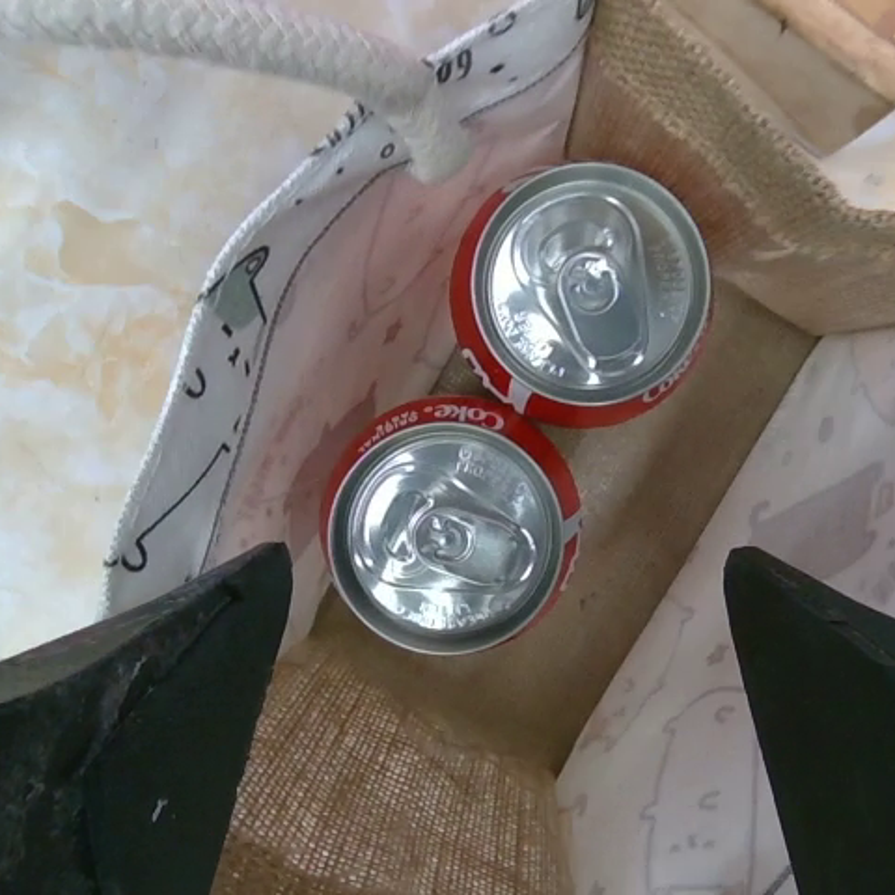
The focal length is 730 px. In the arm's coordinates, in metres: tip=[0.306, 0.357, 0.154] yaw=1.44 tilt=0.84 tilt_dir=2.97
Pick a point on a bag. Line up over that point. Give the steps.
Bag: at (715, 245)
Where the gripper would land: (507, 542)
Error right in the image ≈ 0.049 m
Error up in the image ≈ 0.068 m
Image right, in the arm's axes = (cos(yaw), sin(yaw)) = (cos(1.44), sin(1.44)) = (0.130, 0.991)
Image up, in the arm's axes = (-sin(yaw), cos(yaw)) = (-0.991, 0.130)
Move = error right × image right + error up × image up = 0.049 × (0.130, 0.991) + 0.068 × (-0.991, 0.130) = (-0.061, 0.057) m
Target = tip + move = (0.306, 0.357) + (-0.061, 0.057) = (0.245, 0.414) m
Length of the move = √((-0.061)² + 0.057²) = 0.083 m
Lined up before moving (within 0.02 m)? 0.083 ≥ 0.02, so no
